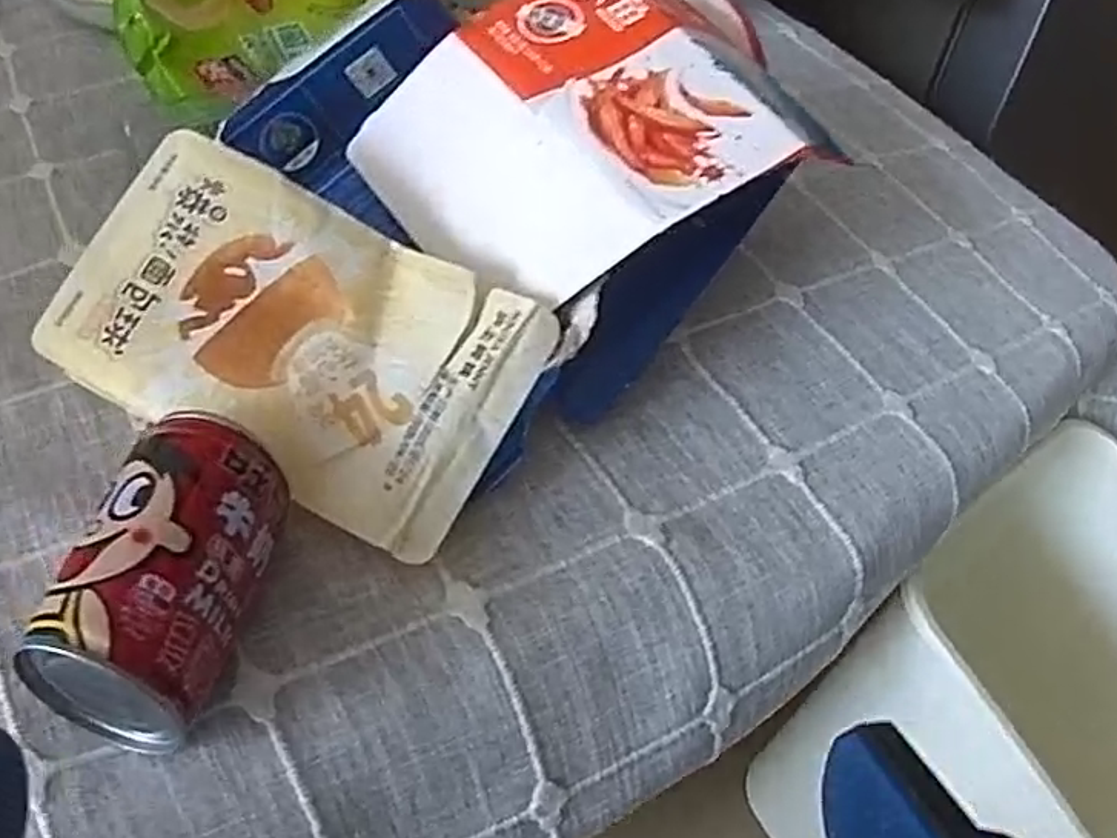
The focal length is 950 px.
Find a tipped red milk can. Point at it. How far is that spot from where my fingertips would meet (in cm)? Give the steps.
Where the fingertips would meet: pixel (420, 711), depth ≈ 13.1 cm
Tipped red milk can: pixel (159, 583), depth ≈ 22.8 cm
Forward = object depth - fingertip depth = 22.8 - 13.1 = 9.7 cm
Right of the fingertips ≈ -6.5 cm
Down from the fingertips ≈ -0.5 cm
Straight-line distance = √(forward² + right² + down²) = √(9.7² + (-6.5)² + (-0.5)²) = 11.7 cm
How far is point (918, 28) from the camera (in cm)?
64.3
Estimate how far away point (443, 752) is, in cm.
26.8
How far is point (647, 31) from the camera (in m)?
0.33
